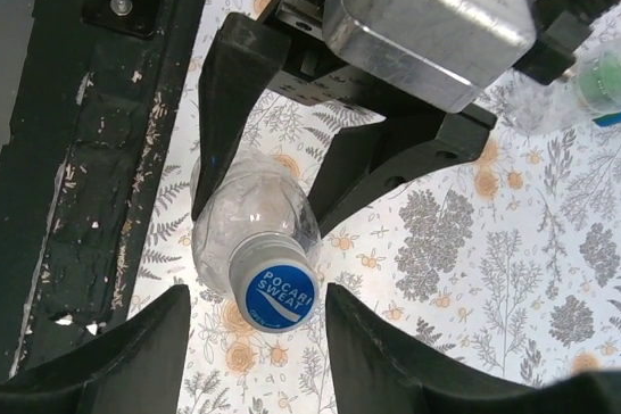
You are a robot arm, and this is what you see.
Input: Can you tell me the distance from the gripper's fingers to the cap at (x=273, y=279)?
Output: 0.8 centimetres
